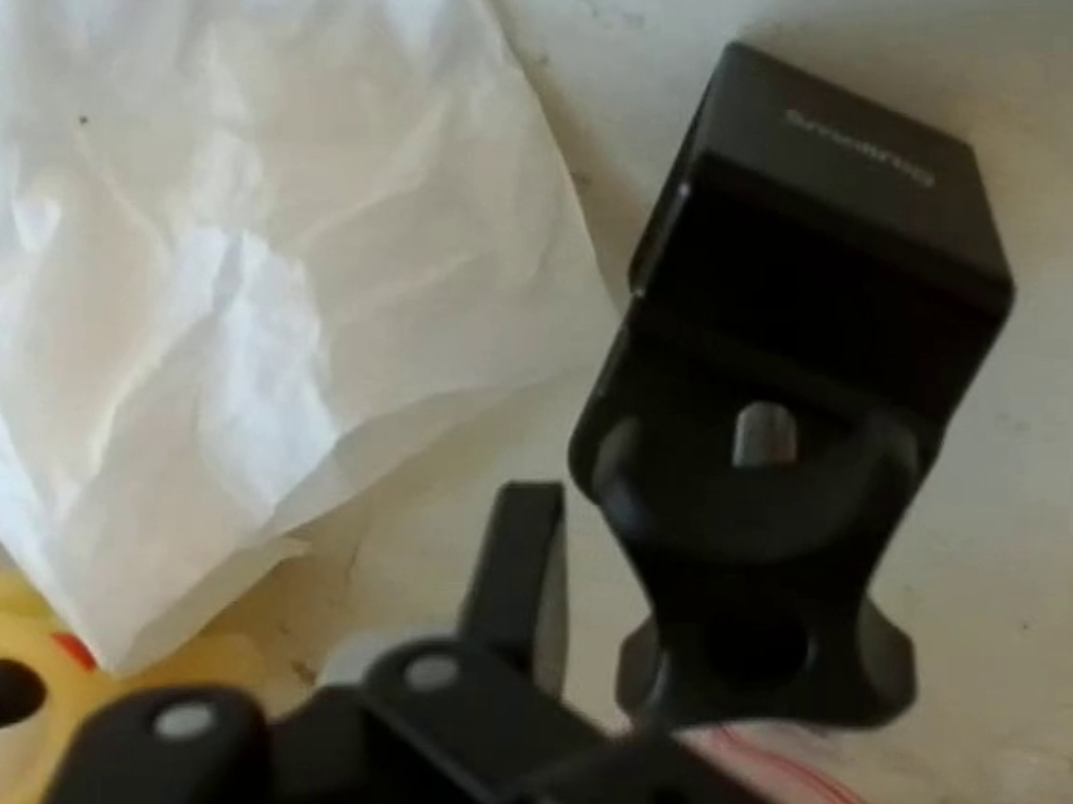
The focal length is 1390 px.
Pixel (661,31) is 0.0 cm above the table.
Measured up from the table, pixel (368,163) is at 2.4 cm.
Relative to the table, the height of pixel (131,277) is 3.5 cm.
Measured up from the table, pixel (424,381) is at 5.5 cm.
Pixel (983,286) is 6.6 cm above the table.
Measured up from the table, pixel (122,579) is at 6.6 cm.
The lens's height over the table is 23.7 cm.
